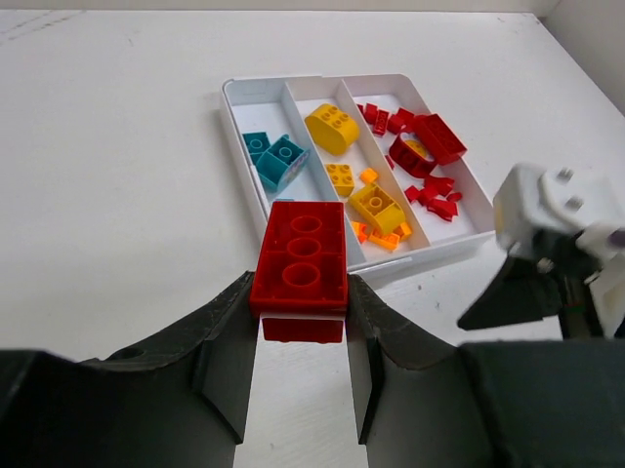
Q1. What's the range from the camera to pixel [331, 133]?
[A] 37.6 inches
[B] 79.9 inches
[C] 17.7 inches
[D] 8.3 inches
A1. C

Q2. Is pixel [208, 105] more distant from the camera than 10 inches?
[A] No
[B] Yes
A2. B

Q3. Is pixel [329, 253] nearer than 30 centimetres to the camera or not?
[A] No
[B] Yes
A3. B

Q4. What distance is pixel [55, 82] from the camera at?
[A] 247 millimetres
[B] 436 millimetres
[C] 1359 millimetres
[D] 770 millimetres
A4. B

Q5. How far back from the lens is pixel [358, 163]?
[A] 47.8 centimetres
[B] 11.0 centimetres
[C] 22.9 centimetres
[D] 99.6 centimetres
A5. A

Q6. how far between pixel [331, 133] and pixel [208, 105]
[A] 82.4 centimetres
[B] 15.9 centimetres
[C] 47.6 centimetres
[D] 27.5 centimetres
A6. B

